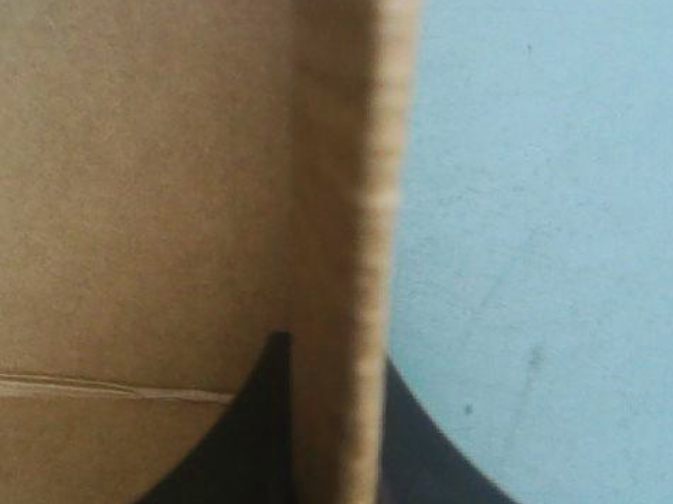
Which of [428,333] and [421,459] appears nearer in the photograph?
[421,459]

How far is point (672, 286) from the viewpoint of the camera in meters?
0.325

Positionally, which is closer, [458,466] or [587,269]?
[458,466]

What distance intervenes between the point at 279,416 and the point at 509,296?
24.5 centimetres

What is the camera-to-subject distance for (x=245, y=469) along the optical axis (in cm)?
7.9

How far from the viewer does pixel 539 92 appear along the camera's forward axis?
332 millimetres

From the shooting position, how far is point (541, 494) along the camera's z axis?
31.4 cm

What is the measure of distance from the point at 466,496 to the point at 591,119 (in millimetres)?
291

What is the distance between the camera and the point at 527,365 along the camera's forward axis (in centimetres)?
31.9

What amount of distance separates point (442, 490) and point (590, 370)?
0.265 m

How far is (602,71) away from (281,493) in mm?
312

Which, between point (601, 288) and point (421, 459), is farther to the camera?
point (601, 288)

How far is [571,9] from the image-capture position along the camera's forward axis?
337 millimetres

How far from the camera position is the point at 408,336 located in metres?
0.318

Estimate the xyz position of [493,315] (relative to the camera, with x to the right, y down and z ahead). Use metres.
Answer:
(0.070, 0.028, 0.320)

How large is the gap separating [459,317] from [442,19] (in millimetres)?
143

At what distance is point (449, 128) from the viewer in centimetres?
32.8

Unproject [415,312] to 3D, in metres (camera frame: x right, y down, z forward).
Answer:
(0.036, 0.027, 0.319)

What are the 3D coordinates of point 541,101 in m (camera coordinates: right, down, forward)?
(0.097, -0.072, 0.332)

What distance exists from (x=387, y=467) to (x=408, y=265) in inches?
9.51

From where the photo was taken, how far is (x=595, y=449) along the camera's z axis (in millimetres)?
316
